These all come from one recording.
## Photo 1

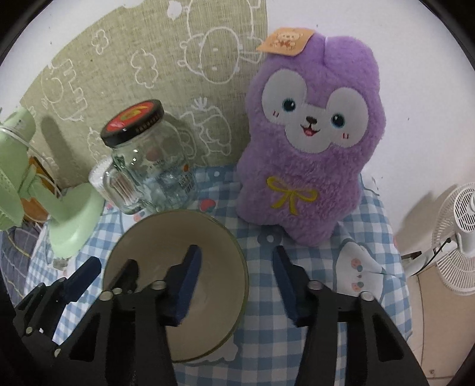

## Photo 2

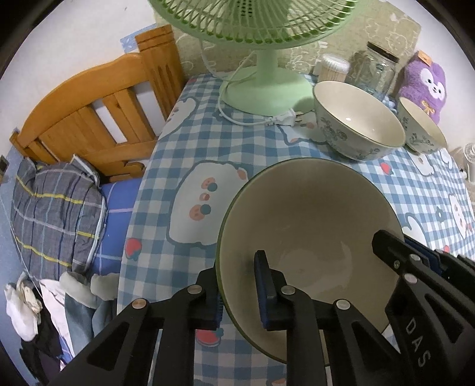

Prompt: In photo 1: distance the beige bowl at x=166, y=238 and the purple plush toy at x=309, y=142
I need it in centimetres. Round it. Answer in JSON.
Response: {"estimate_cm": 14}

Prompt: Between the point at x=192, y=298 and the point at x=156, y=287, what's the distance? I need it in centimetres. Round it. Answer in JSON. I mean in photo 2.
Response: {"estimate_cm": 10}

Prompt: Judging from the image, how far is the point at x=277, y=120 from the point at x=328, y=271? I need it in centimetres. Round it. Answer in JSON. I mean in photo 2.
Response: {"estimate_cm": 20}

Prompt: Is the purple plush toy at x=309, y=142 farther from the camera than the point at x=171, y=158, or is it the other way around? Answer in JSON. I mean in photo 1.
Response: {"estimate": "point at x=171, y=158"}

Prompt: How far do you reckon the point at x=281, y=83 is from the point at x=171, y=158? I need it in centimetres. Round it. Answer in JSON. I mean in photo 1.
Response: {"estimate_cm": 13}

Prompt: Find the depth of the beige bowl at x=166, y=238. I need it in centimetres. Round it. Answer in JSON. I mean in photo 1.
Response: {"estimate_cm": 16}

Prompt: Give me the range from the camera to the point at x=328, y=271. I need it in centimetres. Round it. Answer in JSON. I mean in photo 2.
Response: {"estimate_cm": 13}

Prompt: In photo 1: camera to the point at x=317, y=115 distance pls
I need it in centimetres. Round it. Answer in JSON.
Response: {"estimate_cm": 11}

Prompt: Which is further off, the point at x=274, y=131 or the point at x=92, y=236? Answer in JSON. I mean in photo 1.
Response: {"estimate": "point at x=92, y=236"}

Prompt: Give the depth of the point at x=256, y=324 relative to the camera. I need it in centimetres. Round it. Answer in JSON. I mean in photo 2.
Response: {"estimate_cm": 8}

